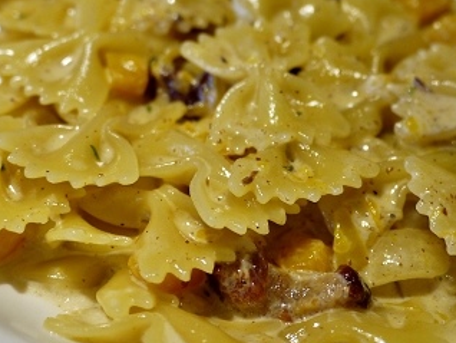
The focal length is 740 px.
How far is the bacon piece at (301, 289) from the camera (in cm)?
14.1
